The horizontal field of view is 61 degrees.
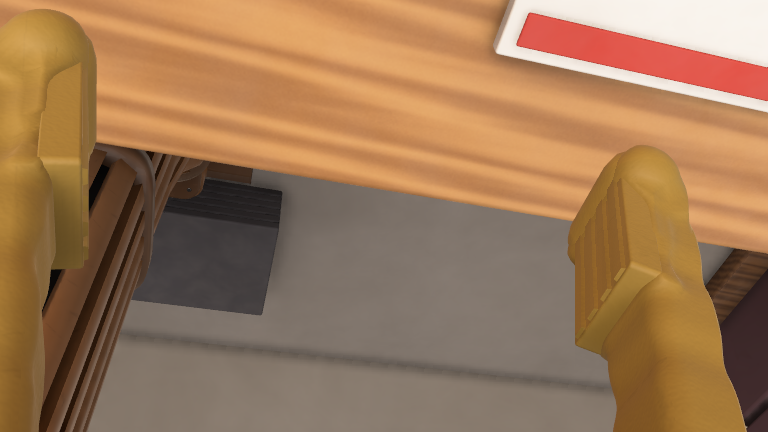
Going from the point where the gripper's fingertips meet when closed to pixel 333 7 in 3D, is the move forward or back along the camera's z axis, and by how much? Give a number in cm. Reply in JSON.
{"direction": "forward", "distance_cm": 26.1}

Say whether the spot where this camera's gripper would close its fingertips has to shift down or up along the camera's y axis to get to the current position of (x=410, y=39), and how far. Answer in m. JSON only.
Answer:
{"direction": "up", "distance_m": 0.096}

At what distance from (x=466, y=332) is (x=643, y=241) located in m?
1.71

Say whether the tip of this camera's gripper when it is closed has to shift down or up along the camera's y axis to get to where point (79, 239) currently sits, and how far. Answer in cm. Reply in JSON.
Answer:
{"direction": "down", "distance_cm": 1.9}

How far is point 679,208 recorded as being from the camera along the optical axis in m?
0.13

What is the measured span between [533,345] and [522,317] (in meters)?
0.13

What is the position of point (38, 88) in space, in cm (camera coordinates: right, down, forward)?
(-5.3, -2.0, 10.0)

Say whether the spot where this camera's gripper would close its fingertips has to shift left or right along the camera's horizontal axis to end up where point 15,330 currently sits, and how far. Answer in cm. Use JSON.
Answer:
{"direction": "left", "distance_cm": 3.4}

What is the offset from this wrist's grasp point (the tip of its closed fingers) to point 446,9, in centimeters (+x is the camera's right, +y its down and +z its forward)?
(4.3, -11.1, 26.6)

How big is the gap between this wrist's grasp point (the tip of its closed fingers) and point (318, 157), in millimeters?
333

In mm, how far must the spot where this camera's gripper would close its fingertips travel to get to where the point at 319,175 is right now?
343

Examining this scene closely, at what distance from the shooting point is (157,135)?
0.45 metres

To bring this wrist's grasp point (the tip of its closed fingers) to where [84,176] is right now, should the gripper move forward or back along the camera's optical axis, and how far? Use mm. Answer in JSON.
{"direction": "back", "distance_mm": 42}

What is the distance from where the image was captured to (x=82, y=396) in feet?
1.79

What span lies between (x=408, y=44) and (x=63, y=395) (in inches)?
14.24

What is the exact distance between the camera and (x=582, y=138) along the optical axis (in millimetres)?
467

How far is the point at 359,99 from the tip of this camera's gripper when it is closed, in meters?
0.31

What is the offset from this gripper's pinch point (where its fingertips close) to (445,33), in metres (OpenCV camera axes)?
(0.044, -0.099, 0.276)

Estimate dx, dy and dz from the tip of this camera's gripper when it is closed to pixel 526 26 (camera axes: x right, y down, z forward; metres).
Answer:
(0.091, -0.099, 0.260)

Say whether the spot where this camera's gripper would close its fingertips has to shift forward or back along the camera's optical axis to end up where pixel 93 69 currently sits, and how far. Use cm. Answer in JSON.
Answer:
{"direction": "back", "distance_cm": 2.0}
